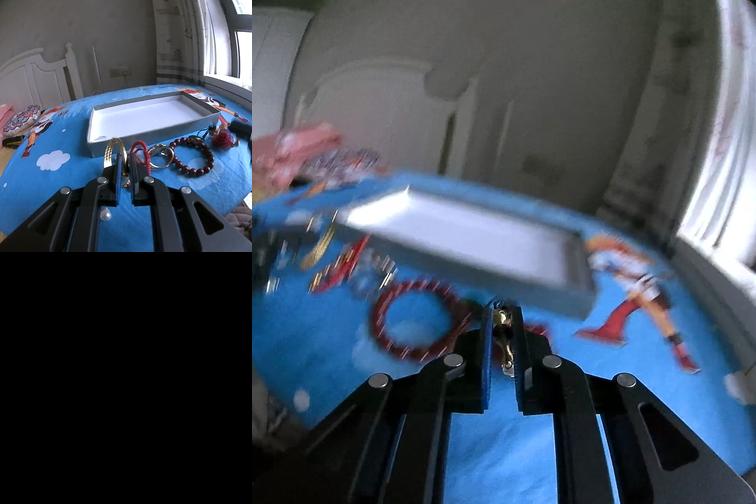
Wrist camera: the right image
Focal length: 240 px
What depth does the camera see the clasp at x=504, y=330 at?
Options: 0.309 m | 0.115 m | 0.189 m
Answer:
0.115 m
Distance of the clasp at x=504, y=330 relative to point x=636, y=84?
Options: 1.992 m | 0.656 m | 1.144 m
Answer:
1.144 m
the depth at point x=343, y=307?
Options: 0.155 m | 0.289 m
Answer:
0.155 m
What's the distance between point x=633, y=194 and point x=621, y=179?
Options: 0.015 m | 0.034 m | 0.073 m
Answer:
0.073 m
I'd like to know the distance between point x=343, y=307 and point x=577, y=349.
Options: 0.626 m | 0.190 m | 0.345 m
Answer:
0.190 m
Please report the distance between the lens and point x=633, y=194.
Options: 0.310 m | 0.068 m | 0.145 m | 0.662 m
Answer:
0.662 m
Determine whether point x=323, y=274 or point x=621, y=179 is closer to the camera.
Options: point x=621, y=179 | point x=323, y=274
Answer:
point x=323, y=274
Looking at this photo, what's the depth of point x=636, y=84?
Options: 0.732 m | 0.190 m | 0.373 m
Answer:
0.732 m
